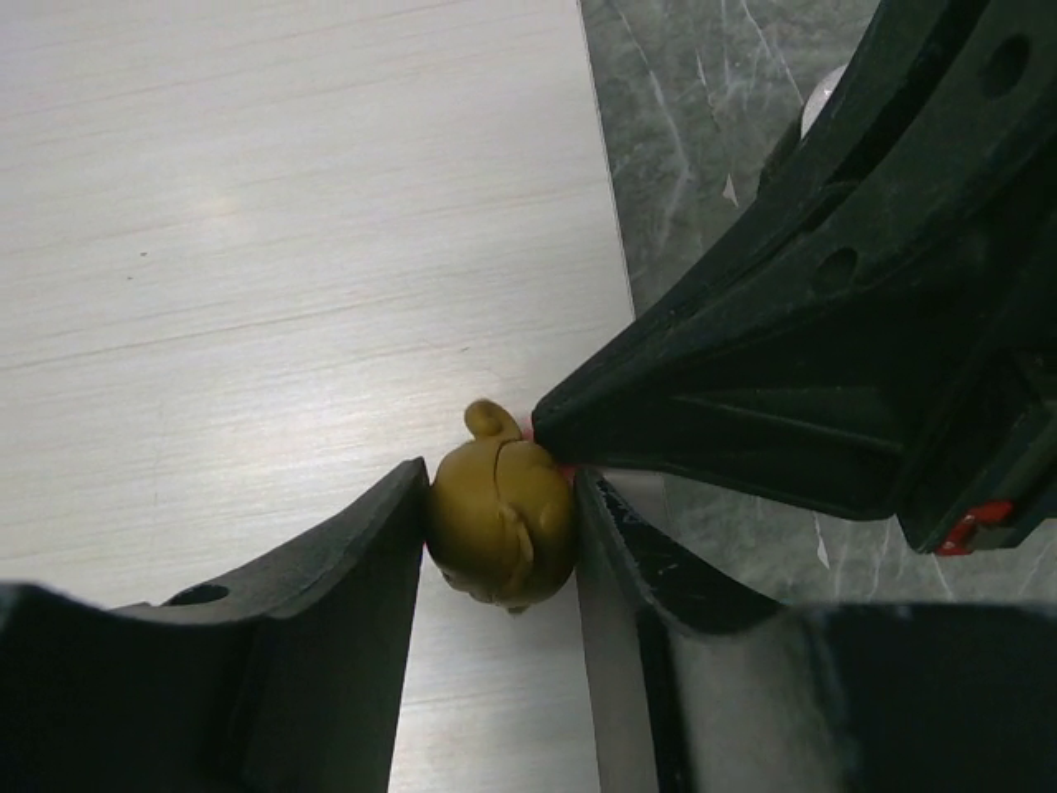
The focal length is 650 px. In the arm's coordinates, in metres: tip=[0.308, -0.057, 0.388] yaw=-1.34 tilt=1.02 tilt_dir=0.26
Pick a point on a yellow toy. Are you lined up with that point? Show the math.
Yellow toy: at (501, 541)
Going straight down, the gripper lands at: (500, 477)
Gap right in the picture ≈ 0.002 m
Gap up in the picture ≈ -0.013 m
Picture right, in the arm's axes = (cos(yaw), sin(yaw)) = (cos(-1.34), sin(-1.34)) = (0.229, -0.973)
Picture up, in the arm's axes = (-sin(yaw), cos(yaw)) = (0.973, 0.229)
Move = gap right × picture right + gap up × picture up = 0.002 × (0.229, -0.973) + (-0.013) × (0.973, 0.229) = (-0.012, -0.005) m
Goal = tip + move = (0.308, -0.057) + (-0.012, -0.005) = (0.296, -0.062) m
Length of the move = √((-0.012)² + (-0.005)²) = 0.013 m
Lined up (within 0.02 m)? 0.013 < 0.02, so yes
